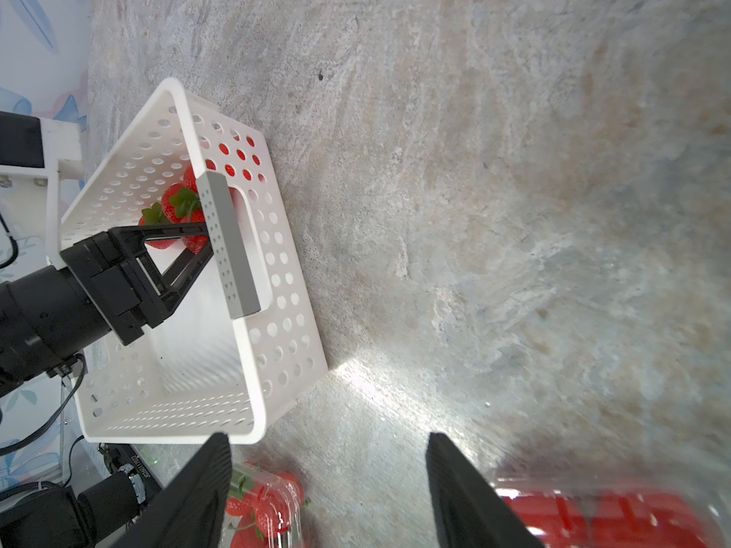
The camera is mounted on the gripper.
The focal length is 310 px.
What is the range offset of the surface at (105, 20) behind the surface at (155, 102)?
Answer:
6.7 inches.
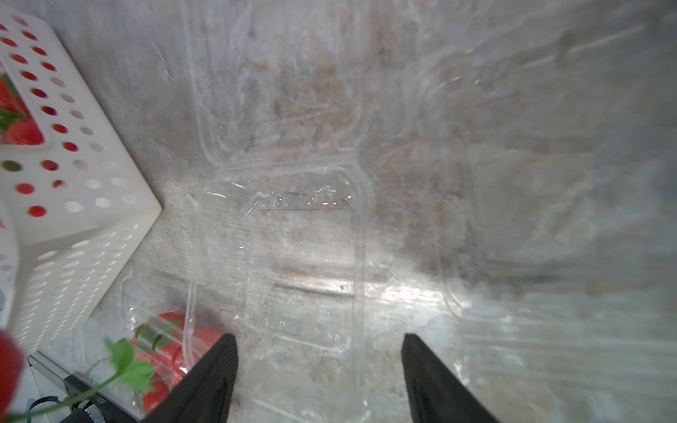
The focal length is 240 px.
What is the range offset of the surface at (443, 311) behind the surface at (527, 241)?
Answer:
0.8 inches.
